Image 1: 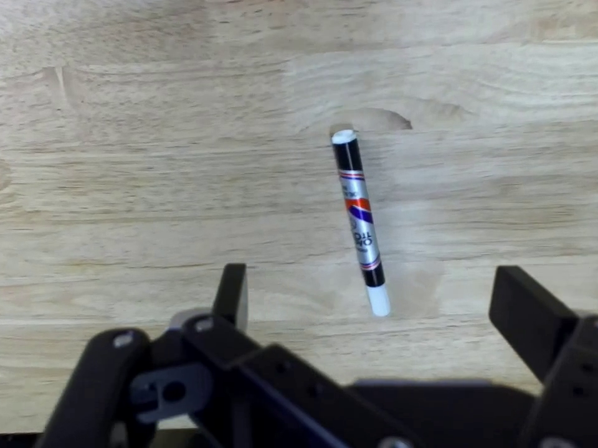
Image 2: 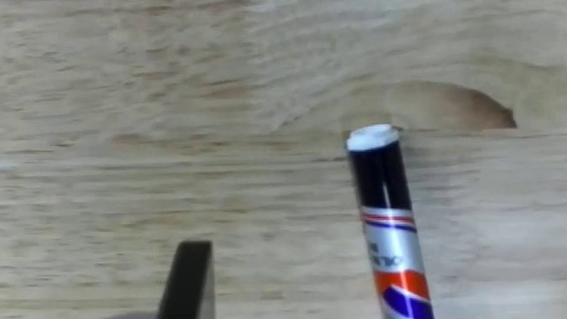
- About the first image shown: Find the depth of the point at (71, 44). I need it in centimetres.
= 27.8
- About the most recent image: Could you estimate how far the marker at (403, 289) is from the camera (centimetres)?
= 22.9
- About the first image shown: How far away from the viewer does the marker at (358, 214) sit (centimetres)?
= 31.4
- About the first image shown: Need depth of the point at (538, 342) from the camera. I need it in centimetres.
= 13.3
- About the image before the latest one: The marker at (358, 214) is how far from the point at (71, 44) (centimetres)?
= 21.1
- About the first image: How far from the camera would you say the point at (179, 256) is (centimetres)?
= 34.3
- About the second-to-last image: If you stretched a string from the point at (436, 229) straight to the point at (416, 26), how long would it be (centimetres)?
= 14.0
